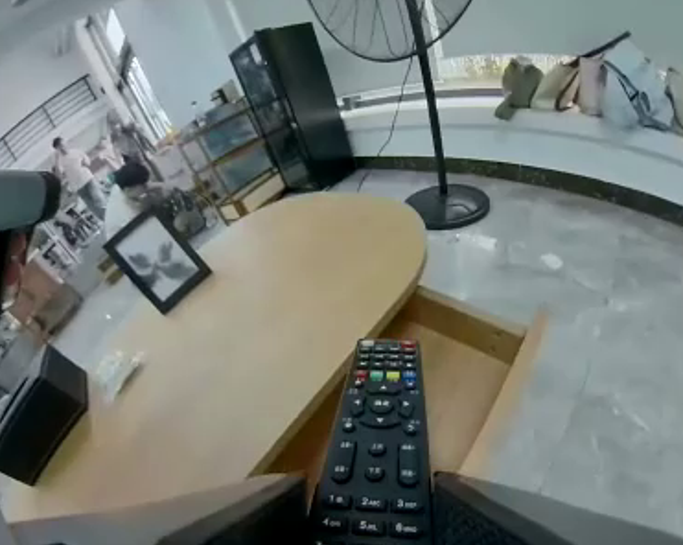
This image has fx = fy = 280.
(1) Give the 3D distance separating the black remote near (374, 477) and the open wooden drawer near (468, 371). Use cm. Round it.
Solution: 27
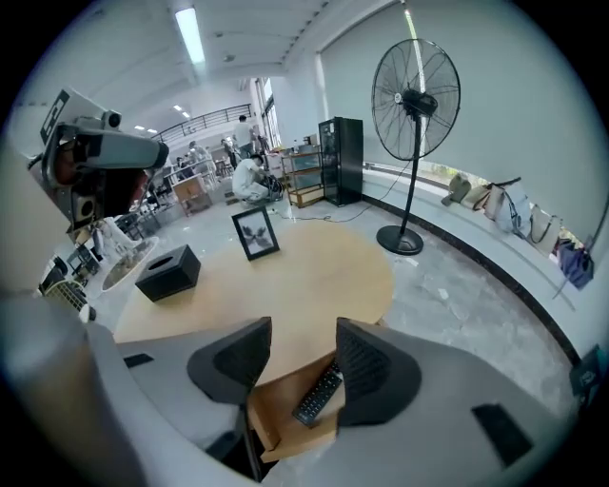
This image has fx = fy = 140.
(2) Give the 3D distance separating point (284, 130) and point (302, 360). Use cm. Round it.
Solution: 460
